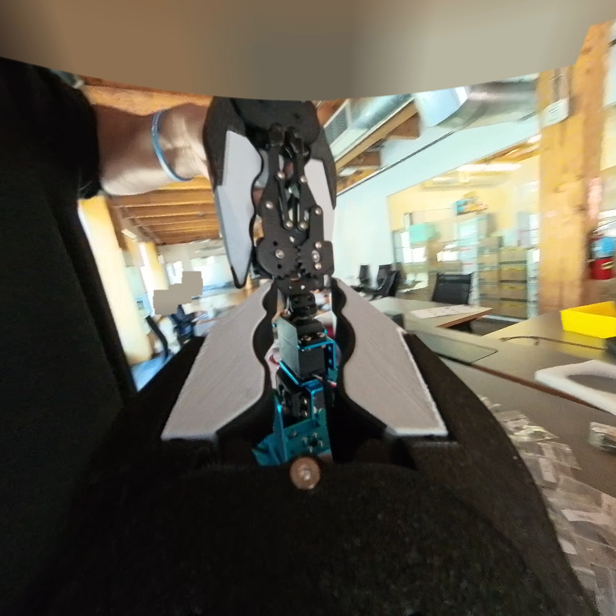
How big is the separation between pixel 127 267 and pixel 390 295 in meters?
4.656

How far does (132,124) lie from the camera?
0.974 ft

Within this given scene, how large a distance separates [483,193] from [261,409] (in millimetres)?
5048

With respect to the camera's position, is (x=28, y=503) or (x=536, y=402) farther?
(x=536, y=402)

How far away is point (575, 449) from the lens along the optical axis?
30.6 cm

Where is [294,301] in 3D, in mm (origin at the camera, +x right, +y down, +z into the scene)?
(-9, -4, 167)

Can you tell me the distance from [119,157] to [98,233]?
497.7cm

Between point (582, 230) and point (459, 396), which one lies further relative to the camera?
point (582, 230)

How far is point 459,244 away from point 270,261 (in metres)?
5.135

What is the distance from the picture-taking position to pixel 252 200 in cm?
17.2

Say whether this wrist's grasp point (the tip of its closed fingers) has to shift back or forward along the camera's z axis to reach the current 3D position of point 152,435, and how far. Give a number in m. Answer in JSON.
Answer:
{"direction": "back", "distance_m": 0.090}

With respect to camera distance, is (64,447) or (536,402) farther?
(536,402)

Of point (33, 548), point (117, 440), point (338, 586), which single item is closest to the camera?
point (338, 586)

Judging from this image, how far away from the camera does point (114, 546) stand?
4.2 cm

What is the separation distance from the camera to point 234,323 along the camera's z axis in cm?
9.9

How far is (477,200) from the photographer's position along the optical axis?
13.251 feet

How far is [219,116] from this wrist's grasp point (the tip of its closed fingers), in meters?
0.124

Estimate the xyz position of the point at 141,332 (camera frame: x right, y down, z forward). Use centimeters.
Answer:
(-285.4, 42.7, 444.2)

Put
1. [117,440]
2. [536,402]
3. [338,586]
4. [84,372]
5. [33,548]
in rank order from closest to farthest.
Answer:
[338,586]
[117,440]
[33,548]
[84,372]
[536,402]

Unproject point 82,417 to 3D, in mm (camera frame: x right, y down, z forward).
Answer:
(-173, 84, 198)

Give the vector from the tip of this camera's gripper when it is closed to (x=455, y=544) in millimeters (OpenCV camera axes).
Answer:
(25, 54, -110)

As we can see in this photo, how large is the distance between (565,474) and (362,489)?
37.7 centimetres

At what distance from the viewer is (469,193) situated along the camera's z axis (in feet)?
13.498

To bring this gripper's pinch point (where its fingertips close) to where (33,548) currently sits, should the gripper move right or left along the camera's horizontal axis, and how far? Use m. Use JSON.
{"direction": "left", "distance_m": 0.153}

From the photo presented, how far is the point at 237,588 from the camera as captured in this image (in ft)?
0.126

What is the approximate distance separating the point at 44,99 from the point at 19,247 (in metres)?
0.176

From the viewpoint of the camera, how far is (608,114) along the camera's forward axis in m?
2.599
